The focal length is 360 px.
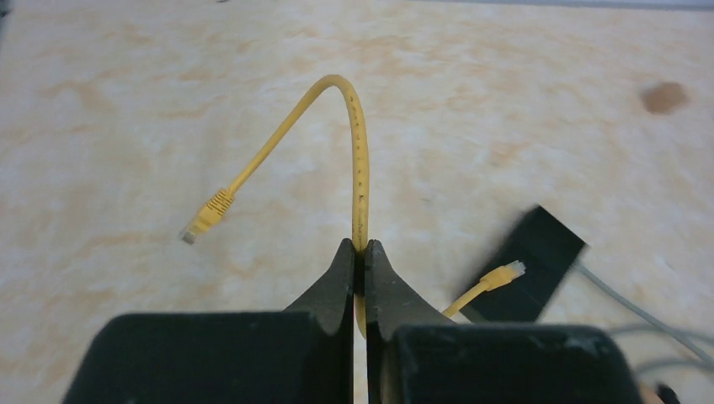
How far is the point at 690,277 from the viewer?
1.327 feet

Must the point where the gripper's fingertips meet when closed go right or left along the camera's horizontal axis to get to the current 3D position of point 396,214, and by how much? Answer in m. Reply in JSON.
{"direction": "right", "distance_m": 0.036}

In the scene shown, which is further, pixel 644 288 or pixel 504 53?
pixel 504 53

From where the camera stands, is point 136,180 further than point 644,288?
No

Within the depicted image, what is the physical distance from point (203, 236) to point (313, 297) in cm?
30.0

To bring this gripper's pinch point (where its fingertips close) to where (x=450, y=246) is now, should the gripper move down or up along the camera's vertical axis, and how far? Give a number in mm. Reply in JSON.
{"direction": "down", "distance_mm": 27}

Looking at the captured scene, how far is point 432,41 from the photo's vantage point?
0.49 m

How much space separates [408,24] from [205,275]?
40.6cm

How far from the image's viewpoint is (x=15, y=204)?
1.116 feet

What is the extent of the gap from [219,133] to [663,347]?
0.52 meters

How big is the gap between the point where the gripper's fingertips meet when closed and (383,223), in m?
0.23

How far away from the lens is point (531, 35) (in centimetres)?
51.8

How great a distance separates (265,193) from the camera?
1.236 feet

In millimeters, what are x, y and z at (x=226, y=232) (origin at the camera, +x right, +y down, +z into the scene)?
(-133, 30, 356)

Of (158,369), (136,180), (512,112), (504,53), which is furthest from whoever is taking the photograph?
(504,53)

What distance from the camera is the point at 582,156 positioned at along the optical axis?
1.469 ft

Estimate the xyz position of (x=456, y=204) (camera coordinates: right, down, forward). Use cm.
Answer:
(10.3, 0.3, 40.0)

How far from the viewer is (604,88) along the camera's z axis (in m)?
0.50

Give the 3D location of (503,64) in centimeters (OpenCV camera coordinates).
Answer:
(18.9, -18.6, 48.9)

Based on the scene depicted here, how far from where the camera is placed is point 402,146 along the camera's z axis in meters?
0.42

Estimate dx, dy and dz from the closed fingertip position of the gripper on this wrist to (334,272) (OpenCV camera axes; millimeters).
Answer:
(-8, 1, -42)

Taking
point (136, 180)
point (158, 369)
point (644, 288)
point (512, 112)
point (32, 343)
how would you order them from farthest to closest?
1. point (512, 112)
2. point (644, 288)
3. point (136, 180)
4. point (32, 343)
5. point (158, 369)

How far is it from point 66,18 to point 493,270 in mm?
560

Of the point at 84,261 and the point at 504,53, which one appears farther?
the point at 504,53

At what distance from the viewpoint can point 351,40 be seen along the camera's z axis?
470mm

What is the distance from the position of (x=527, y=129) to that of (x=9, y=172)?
0.56 m

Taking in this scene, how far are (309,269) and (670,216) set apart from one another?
431 mm
